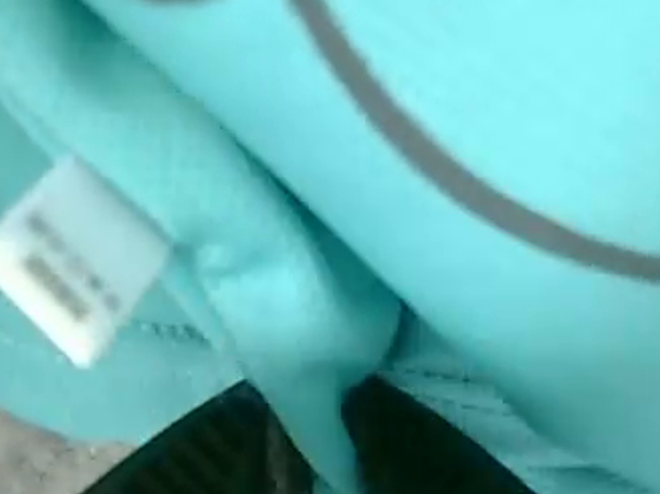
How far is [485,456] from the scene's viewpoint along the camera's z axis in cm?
10.9

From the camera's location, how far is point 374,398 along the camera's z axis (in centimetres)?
12.1

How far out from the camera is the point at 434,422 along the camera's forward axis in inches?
4.55

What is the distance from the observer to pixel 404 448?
4.37 inches

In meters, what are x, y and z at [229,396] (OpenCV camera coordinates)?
(-0.013, 0.019, 0.118)

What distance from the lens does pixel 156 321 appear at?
11.9cm

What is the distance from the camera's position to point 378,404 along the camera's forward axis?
120mm

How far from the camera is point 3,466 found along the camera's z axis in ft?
0.464

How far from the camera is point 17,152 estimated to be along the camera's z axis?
10.7 cm

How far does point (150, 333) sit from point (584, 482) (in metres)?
0.063

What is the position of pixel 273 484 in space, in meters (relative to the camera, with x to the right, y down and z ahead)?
(-0.007, 0.031, 0.118)

